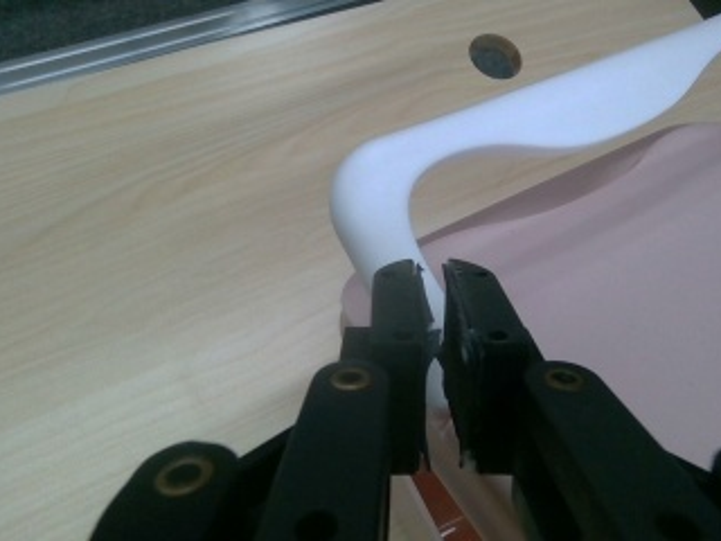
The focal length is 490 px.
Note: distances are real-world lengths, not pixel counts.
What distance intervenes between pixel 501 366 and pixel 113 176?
0.338 meters

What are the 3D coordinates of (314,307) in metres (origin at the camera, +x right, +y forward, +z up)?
(-0.031, 0.336, -0.025)

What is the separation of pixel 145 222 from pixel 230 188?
0.201ft

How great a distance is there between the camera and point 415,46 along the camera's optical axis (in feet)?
1.368

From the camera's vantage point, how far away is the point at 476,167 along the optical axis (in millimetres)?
389

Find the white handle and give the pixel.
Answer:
(582, 107)

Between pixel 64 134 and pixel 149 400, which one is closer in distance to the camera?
pixel 149 400

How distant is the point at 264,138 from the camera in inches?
14.55

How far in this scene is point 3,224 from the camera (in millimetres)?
324

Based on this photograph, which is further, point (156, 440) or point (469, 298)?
point (156, 440)

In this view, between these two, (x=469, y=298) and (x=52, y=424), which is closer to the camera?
(x=469, y=298)

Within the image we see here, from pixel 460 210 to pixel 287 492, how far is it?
13.40 inches

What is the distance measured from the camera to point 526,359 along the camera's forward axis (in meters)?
0.077

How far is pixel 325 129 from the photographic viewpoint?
1.244 feet

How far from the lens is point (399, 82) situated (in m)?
0.403

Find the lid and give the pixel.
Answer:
(695, 294)

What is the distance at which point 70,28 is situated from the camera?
1.137 metres

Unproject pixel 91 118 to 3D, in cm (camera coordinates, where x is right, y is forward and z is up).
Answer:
(-19.1, 35.5, 10.8)

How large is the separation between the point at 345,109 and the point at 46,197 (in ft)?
0.720
